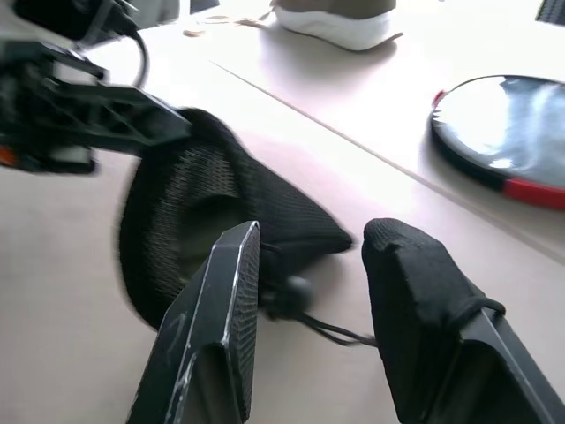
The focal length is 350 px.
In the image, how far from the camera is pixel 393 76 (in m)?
0.413

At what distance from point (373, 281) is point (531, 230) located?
22.2 cm

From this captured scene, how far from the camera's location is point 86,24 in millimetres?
187

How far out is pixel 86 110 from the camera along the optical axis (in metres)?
0.162

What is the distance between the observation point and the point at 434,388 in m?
0.062

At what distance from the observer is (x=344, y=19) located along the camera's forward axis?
0.451 m

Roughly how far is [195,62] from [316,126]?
0.787 ft

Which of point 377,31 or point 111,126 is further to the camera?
point 377,31

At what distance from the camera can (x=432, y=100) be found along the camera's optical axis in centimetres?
37.2

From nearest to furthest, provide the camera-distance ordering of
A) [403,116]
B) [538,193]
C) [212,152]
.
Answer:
[212,152] → [538,193] → [403,116]

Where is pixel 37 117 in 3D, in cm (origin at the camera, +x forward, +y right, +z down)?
(16.1, -11.3, -4.5)

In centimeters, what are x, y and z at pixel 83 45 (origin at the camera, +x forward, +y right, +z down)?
(19.6, -11.1, -9.5)

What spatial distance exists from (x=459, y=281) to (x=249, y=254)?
45mm

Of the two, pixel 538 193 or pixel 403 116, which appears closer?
pixel 538 193

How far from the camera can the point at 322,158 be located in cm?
31.9

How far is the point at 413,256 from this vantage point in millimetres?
69

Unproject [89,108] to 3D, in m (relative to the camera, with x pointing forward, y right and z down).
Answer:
(0.161, -0.088, -0.049)

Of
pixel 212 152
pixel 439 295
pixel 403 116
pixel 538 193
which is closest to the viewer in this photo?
pixel 439 295

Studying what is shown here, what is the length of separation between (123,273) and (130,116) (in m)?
0.072

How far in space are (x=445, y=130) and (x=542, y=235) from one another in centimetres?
11.9

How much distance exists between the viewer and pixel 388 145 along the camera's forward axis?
324 mm

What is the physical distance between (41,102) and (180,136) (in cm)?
6.8

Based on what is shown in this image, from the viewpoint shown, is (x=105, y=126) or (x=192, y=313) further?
(x=105, y=126)
